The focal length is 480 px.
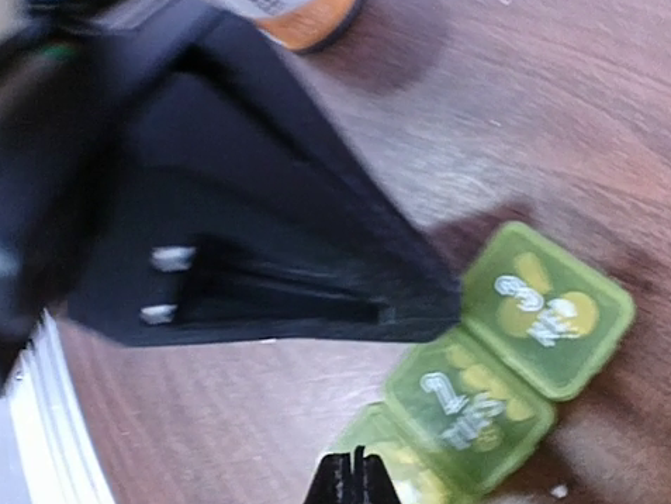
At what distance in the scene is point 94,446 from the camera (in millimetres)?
261

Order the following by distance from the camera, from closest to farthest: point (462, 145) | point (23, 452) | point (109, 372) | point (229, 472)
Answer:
point (462, 145) < point (229, 472) < point (109, 372) < point (23, 452)

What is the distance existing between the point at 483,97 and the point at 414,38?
47 millimetres

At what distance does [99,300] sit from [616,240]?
0.127 meters

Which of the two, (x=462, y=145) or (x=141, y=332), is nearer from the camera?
(x=141, y=332)

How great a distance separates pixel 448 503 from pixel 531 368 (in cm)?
3.8

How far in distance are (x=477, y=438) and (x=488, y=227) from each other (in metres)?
0.065

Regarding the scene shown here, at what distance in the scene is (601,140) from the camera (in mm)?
123

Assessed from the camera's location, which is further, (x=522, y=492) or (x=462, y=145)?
(x=462, y=145)

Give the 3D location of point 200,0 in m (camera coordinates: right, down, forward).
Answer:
(-0.027, -0.049, 0.082)

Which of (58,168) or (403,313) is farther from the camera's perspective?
(403,313)

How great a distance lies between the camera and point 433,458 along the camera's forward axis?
10.7 centimetres

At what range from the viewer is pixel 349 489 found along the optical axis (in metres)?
0.080

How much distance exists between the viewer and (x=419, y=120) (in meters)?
0.168

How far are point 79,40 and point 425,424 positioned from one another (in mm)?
110

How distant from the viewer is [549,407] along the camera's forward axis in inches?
3.78

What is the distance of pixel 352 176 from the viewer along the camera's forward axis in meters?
0.089

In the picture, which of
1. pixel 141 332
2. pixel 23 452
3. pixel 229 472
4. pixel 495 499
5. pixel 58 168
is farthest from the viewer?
pixel 23 452

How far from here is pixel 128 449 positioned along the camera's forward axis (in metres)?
0.235

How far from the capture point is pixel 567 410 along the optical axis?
11.2 centimetres

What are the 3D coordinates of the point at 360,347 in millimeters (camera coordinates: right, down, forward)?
(8, 32, 159)

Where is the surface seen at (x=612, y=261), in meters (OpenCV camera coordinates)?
(0.075, 0.004, 0.114)

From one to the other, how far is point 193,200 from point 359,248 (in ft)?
0.103
